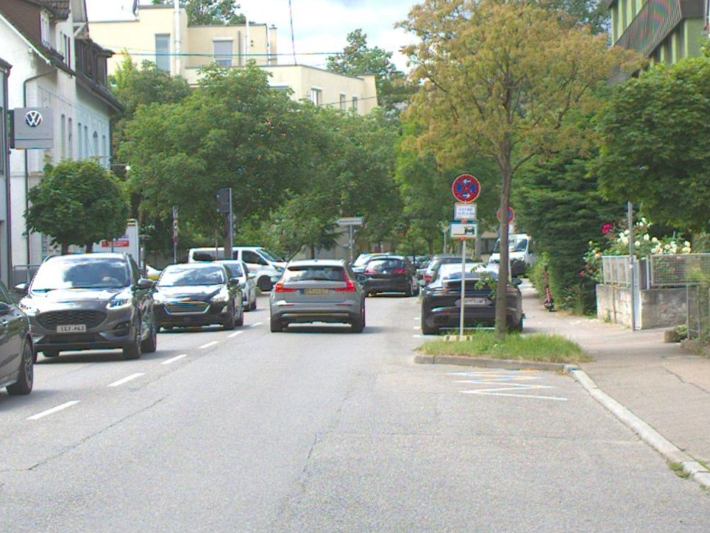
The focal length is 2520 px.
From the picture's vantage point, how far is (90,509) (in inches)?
588

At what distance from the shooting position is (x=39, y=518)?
14.4m

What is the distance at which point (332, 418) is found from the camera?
23326 millimetres

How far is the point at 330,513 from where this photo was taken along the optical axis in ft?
48.8

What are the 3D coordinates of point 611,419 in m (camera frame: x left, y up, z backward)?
(-2.42, -1.43, -23.81)

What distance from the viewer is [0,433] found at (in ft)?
69.2

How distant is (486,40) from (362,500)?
64.3ft

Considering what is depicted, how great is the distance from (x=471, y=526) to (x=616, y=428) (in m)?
8.37

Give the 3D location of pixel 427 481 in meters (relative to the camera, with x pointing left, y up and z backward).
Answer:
(-0.49, -1.46, -17.22)

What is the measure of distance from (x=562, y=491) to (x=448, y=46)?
63.3ft

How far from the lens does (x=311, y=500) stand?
15.7 m

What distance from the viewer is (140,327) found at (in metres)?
37.6

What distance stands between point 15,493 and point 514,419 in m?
8.21

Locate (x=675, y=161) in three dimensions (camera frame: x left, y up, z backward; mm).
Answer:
(-4557, 1485, -36034)

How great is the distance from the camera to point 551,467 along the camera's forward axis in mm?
18412

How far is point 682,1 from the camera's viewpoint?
65.6 metres
